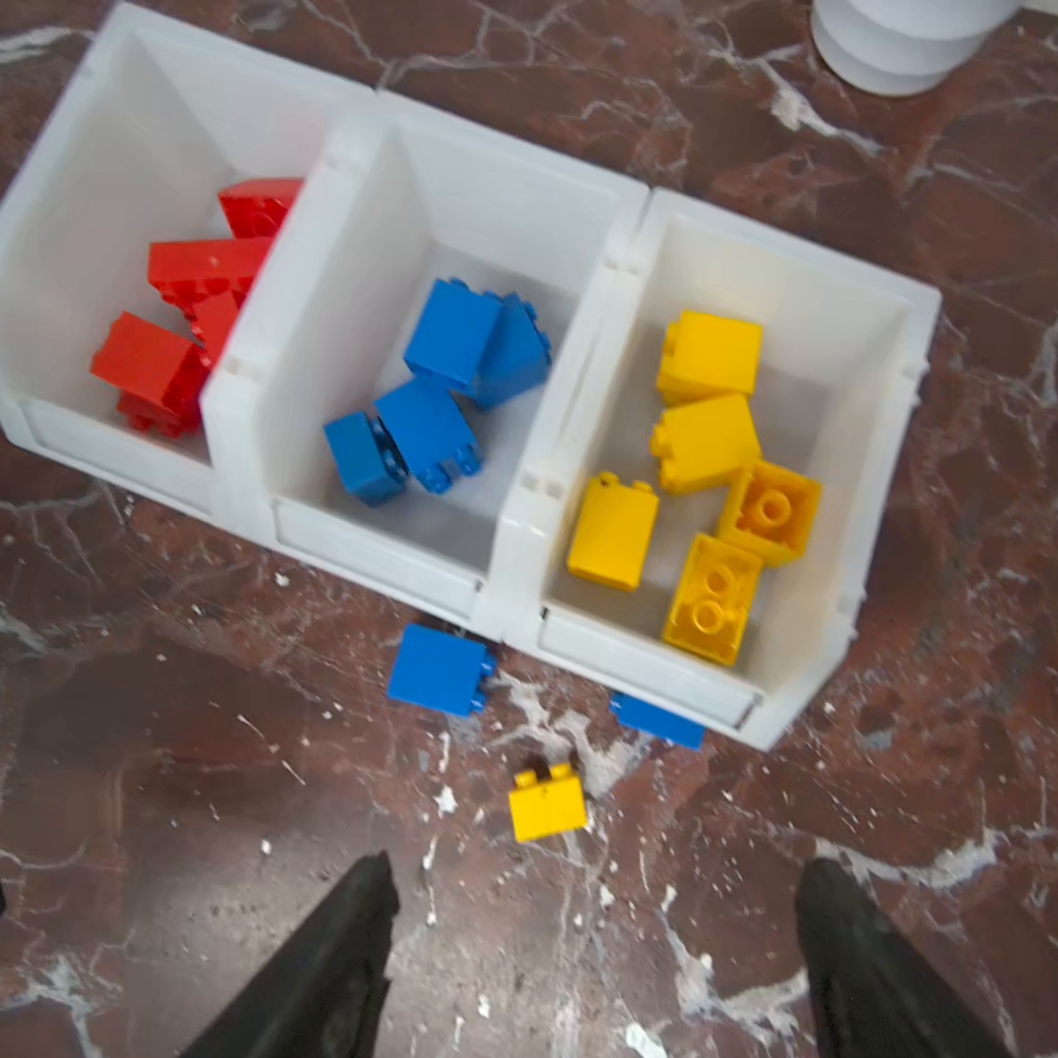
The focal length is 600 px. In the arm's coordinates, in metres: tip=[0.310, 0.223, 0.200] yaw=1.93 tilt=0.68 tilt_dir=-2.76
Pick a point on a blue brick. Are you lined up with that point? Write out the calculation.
Blue brick: at (636, 711)
Spot straight below the gripper: (591, 743)
Error right in the image ≈ 0.020 m
Error up in the image ≈ 0.014 m
Image right, in the arm's axes = (cos(yaw), sin(yaw)) = (cos(1.93), sin(1.93)) = (-0.352, 0.936)
Image up, in the arm's axes = (-sin(yaw), cos(yaw)) = (-0.936, -0.352)
Move = error right × image right + error up × image up = 0.020 × (-0.352, 0.936) + 0.014 × (-0.936, -0.352) = (-0.020, 0.014) m
Target = tip + move = (0.310, 0.223) + (-0.020, 0.014) = (0.290, 0.237) m
Distance to move = √((-0.020)² + 0.014²) = 0.024 m
Lined up (within 0.02 m)? 0.024 ≥ 0.02, so no
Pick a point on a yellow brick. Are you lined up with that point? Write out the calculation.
Yellow brick: at (701, 436)
Spot straight below the gripper: (591, 743)
Error right in the image ≈ 0.051 m
Error up in the image ≈ 0.127 m
Image right, in the arm's axes = (cos(yaw), sin(yaw)) = (cos(1.93), sin(1.93)) = (-0.352, 0.936)
Image up, in the arm's axes = (-sin(yaw), cos(yaw)) = (-0.936, -0.352)
Move = error right × image right + error up × image up = 0.051 × (-0.352, 0.936) + 0.127 × (-0.936, -0.352) = (-0.137, 0.003) m
Target = tip + move = (0.310, 0.223) + (-0.137, 0.003) = (0.173, 0.226) m
Distance to move = √((-0.137)² + 0.003²) = 0.137 m
Lined up (within 0.02 m)? 0.137 ≥ 0.02, so no
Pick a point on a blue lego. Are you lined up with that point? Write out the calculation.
Blue lego: at (440, 671)
Spot straight below the gripper: (591, 743)
Error right in the image ≈ -0.068 m
Error up in the image ≈ 0.031 m
Image right, in the arm's axes = (cos(yaw), sin(yaw)) = (cos(1.93), sin(1.93)) = (-0.352, 0.936)
Image up, in the arm's axes = (-sin(yaw), cos(yaw)) = (-0.936, -0.352)
Move = error right × image right + error up × image up = -0.068 × (-0.352, 0.936) + 0.031 × (-0.936, -0.352) = (-0.005, -0.075) m
Target = tip + move = (0.310, 0.223) + (-0.005, -0.075) = (0.305, 0.148) m
Distance to move = √((-0.005)² + (-0.075)²) = 0.075 m
Lined up (within 0.02 m)? 0.075 ≥ 0.02, so no
